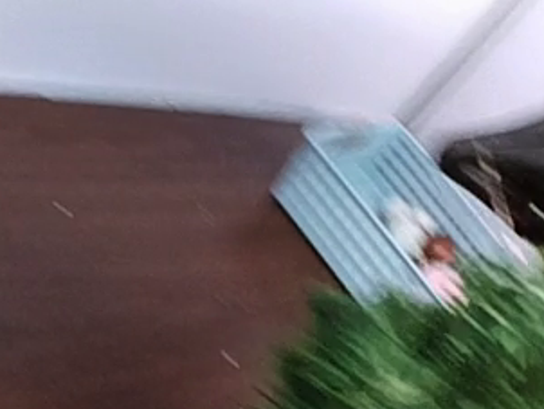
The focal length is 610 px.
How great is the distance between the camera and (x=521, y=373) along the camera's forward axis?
20.6 centimetres

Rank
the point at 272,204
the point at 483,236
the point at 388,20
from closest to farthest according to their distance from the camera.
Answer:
the point at 272,204, the point at 483,236, the point at 388,20

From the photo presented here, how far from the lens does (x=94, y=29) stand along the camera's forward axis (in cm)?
55.1

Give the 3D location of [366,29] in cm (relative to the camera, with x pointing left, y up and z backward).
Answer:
(-12.6, 22.9, -77.0)

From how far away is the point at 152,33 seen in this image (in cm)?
59.3

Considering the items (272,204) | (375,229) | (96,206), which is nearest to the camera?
(96,206)

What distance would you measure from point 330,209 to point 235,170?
0.366 ft

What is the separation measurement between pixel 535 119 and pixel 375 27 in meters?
0.521

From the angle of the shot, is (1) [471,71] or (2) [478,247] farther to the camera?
(1) [471,71]

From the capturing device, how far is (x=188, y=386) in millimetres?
427

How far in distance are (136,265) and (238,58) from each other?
0.318 m

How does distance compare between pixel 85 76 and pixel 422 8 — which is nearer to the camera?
pixel 85 76

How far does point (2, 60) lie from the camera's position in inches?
20.47

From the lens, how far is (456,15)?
2.775 feet

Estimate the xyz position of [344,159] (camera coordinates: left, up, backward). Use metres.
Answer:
(-0.087, 0.053, -0.718)

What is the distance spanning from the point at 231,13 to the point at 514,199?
416mm

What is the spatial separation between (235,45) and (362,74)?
0.249 metres

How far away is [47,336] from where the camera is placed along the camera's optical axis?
0.386 meters

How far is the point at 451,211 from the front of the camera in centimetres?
72.6

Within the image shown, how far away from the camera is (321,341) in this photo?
0.772 ft

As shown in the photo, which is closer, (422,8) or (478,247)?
(478,247)

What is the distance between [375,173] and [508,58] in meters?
0.319

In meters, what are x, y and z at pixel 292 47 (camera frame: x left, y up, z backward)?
(-0.026, 0.191, -0.725)
